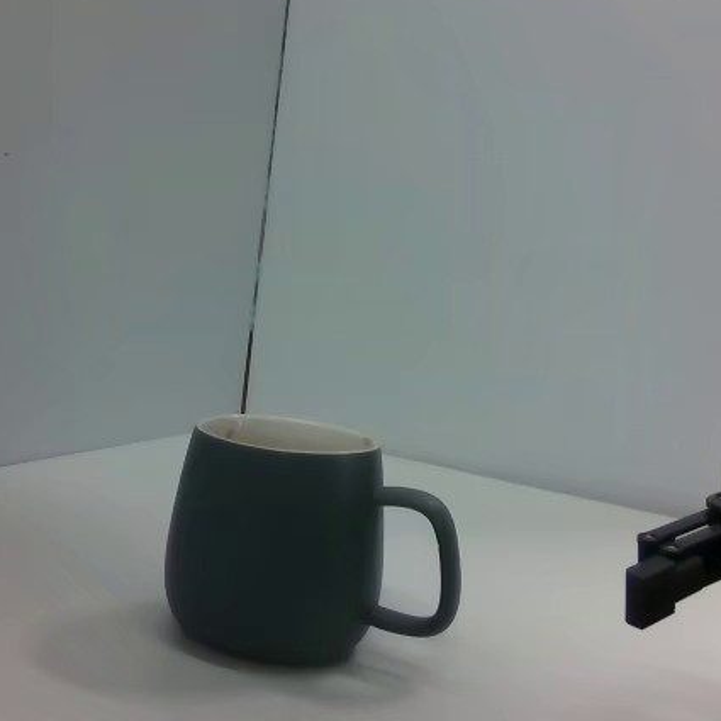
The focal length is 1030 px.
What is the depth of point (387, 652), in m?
0.433
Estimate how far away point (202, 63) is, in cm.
79.5
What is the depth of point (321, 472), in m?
0.407
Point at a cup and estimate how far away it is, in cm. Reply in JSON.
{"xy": [273, 550], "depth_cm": 40.6}
